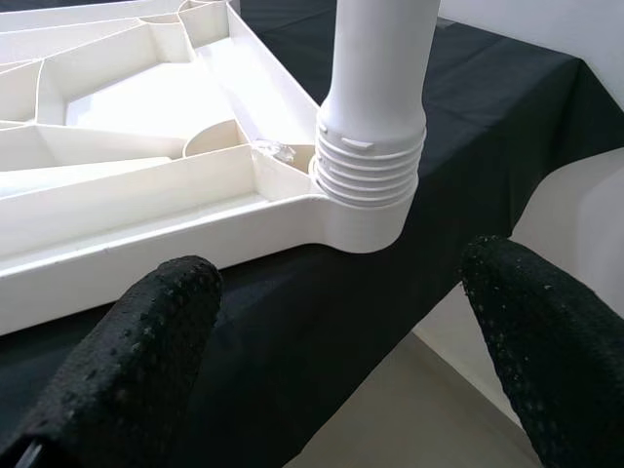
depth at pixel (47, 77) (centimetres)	29.2
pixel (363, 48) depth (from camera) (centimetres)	14.4
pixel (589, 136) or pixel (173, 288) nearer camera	pixel (173, 288)
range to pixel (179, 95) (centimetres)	30.9
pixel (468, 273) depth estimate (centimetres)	9.8
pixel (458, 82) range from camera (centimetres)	35.3
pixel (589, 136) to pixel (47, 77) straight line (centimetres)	50.2
